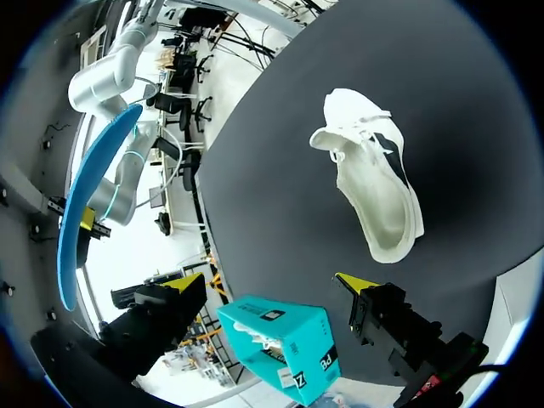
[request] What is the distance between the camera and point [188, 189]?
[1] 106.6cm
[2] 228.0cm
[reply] 2
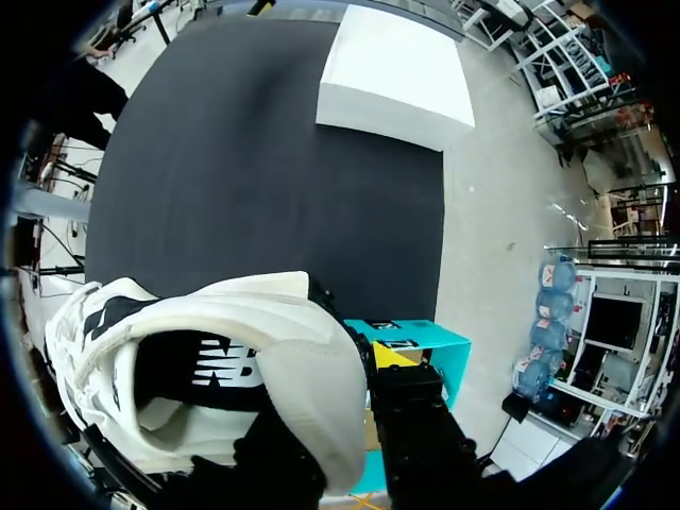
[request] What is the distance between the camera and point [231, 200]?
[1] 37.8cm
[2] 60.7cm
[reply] 1
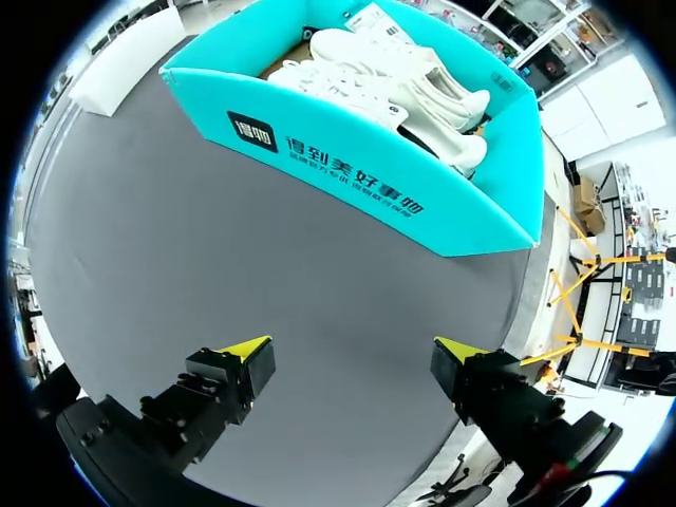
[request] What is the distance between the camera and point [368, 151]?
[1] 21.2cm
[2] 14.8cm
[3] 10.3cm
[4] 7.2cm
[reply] 2
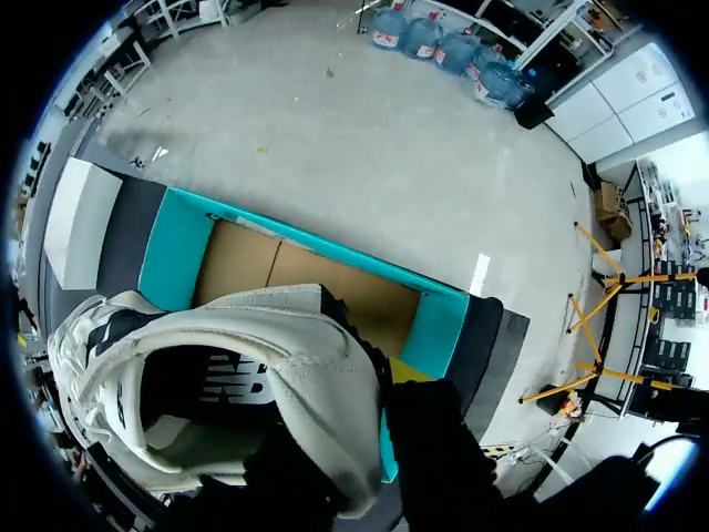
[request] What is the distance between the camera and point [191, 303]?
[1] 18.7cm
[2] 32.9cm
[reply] 2
